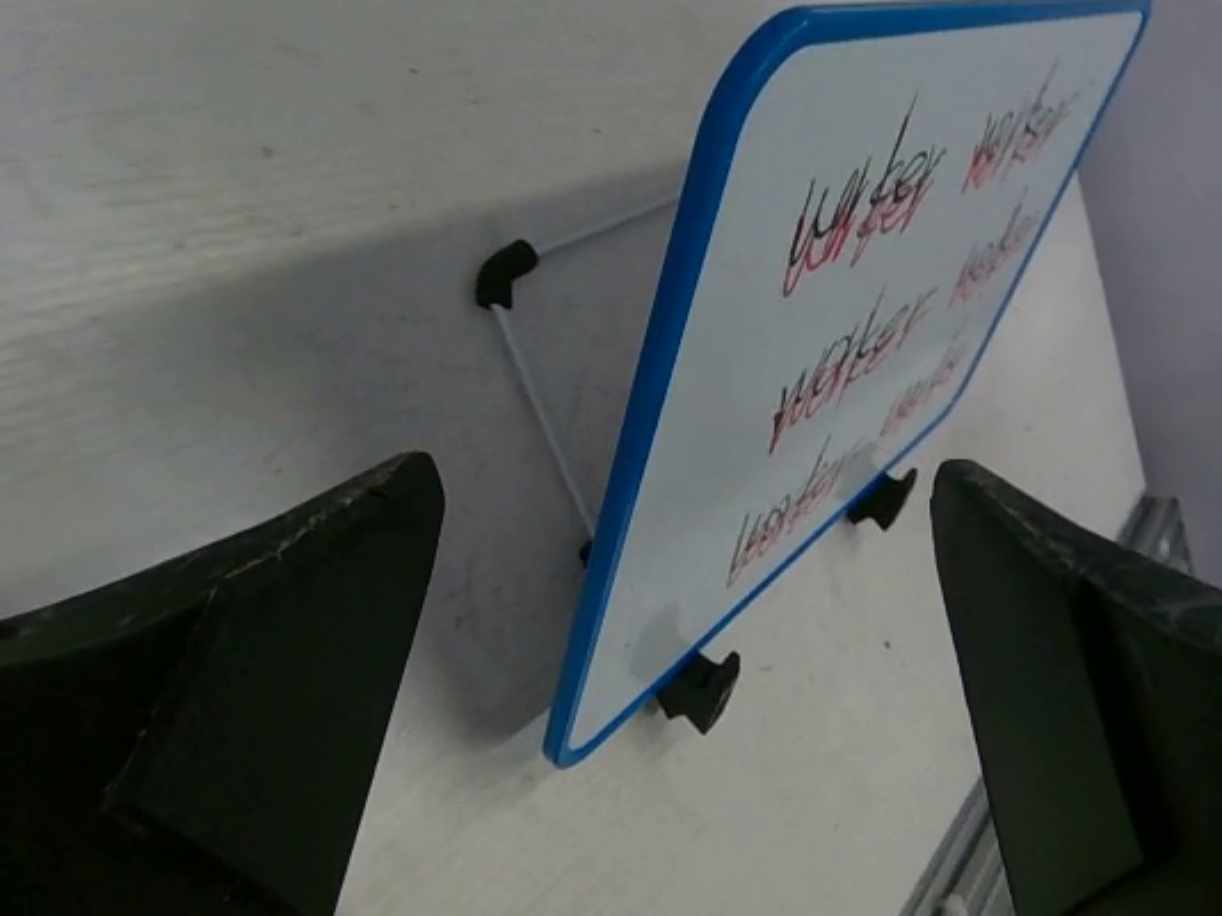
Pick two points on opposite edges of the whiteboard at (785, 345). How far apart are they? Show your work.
True size ≈ 22.1 cm
Edges: (579, 759), (957, 3)
Size in the image = √((957 - 579)² + (759 - 3)²) = 845 px
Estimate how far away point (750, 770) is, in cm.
34.8
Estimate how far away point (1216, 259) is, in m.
0.758
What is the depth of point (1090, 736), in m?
0.087
